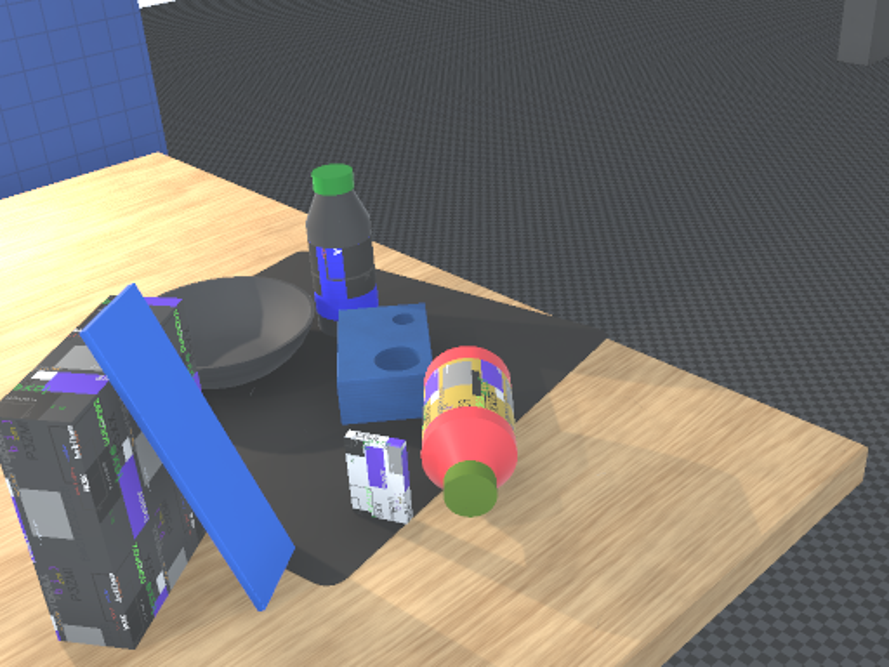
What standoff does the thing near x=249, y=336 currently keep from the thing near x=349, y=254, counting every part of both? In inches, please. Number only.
0.4

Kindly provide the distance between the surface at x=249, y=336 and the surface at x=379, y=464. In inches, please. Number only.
10.0

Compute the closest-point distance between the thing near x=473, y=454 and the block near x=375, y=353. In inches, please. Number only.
0.2

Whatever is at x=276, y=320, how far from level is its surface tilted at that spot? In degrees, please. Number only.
43

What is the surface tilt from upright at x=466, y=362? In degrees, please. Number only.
89

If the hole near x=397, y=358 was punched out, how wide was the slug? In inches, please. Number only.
1.3

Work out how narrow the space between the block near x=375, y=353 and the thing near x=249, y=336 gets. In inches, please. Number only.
0.7

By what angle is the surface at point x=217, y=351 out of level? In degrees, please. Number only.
0

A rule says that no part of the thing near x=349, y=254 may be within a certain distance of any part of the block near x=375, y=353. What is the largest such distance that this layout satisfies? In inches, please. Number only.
0.7

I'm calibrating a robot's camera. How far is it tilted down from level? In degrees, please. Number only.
29

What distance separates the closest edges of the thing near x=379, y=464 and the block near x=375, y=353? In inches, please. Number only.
3.5

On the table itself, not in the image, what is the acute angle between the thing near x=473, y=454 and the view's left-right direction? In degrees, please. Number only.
90

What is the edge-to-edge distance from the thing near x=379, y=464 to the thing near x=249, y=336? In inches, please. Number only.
5.4

